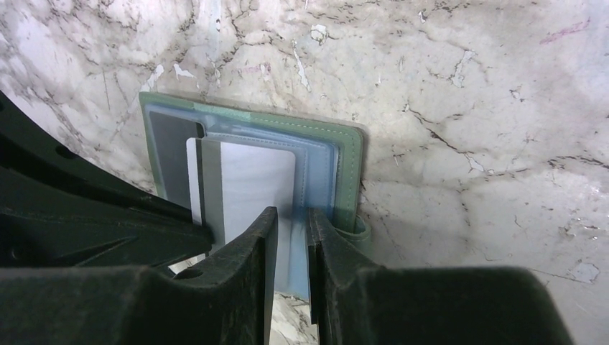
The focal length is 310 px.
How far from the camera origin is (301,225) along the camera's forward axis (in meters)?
0.157

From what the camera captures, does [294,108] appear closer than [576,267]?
No

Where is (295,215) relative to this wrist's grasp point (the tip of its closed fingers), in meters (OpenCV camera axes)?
(0.001, 0.002, 0.007)

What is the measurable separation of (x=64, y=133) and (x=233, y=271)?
1.125 feet

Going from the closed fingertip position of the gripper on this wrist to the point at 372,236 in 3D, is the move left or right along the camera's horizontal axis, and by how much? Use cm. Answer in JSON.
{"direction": "right", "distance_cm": 3.7}

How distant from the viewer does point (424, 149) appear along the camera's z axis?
0.395ft

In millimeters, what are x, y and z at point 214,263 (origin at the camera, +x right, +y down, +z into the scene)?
(-24, 23, 81)

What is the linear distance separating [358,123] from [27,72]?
37.9 centimetres

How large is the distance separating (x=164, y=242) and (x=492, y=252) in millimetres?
148

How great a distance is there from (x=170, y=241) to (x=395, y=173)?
0.377 feet

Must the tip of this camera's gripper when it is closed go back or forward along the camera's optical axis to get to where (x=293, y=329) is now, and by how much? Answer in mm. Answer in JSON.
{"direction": "forward", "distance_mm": 52}

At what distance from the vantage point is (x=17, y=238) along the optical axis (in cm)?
13.4

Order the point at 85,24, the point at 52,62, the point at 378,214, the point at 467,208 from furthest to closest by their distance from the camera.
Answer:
the point at 52,62, the point at 85,24, the point at 378,214, the point at 467,208

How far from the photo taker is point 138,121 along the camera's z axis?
0.755ft

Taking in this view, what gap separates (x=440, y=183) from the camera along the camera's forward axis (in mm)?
121

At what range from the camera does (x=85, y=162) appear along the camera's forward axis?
157mm

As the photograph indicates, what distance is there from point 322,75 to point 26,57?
0.348 metres

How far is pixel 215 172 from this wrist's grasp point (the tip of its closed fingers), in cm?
4.3

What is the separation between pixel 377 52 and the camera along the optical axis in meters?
0.120

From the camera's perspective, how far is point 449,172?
0.118 metres

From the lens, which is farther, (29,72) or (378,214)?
(29,72)

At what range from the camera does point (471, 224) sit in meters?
0.119

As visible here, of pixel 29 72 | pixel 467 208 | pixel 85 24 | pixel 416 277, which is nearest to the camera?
pixel 416 277

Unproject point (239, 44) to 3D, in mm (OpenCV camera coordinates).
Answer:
(-34, -65, 156)

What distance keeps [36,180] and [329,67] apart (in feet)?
0.464

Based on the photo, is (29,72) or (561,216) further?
(29,72)

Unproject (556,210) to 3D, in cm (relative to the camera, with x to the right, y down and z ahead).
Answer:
(8.3, 1.2, 10.2)
